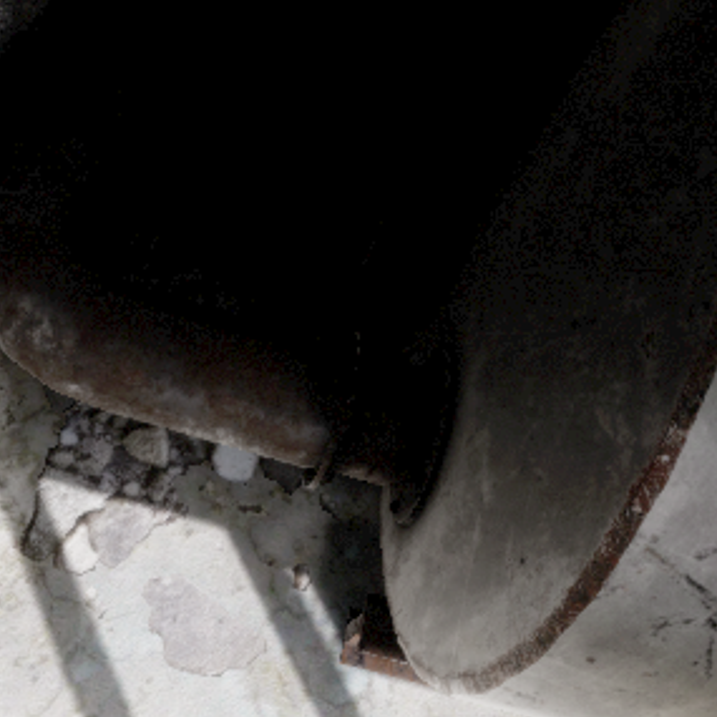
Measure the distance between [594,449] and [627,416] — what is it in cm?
17

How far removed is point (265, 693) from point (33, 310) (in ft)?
7.12

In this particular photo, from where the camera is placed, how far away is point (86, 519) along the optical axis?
4.41 m

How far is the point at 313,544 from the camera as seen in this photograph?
184 inches

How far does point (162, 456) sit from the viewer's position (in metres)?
4.63

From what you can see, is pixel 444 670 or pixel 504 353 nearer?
pixel 444 670

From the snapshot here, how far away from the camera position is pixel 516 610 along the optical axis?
2525 millimetres

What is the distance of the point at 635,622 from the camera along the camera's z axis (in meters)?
2.20

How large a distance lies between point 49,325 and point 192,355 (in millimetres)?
626

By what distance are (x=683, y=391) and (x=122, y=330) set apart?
245cm

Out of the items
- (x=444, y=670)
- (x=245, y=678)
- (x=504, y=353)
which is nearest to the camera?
(x=444, y=670)

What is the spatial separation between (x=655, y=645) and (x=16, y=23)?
4269mm

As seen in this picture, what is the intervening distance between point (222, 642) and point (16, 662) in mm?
939

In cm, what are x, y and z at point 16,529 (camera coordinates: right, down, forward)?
(-170, 79, 431)

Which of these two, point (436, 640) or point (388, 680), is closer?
point (436, 640)

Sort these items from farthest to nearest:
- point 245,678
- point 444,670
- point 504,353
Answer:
point 245,678 → point 504,353 → point 444,670

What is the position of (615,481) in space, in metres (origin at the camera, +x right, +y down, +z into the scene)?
(0.65, 0.28, 2.12)

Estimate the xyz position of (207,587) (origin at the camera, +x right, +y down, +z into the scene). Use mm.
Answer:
(-761, 1099, 4446)

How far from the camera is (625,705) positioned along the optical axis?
100 inches

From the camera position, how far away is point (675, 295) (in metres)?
2.02

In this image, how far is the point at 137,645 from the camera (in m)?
4.25

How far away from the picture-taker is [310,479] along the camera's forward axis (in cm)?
382

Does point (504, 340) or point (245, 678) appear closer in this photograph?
point (504, 340)
